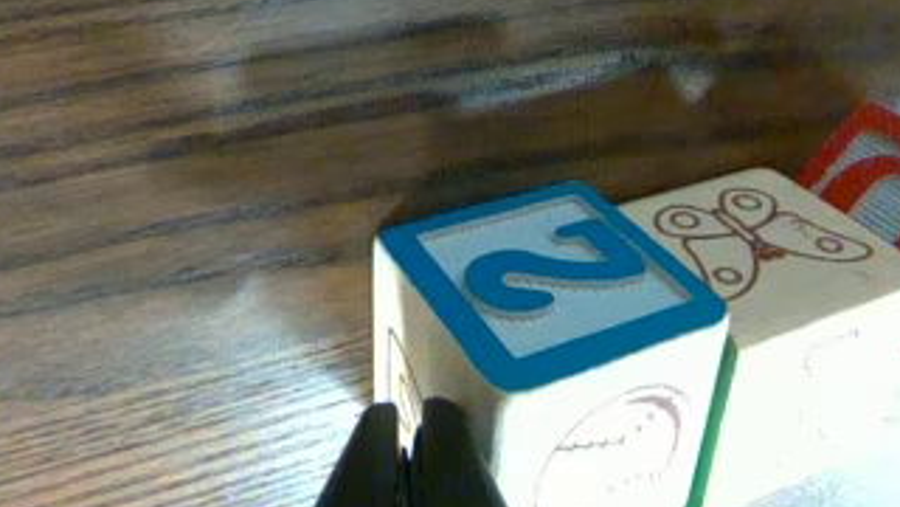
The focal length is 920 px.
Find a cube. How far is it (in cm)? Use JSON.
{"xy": [549, 322], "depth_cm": 9.5}
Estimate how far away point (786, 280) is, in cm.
10.9
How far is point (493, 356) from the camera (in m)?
0.091
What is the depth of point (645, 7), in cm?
11.3
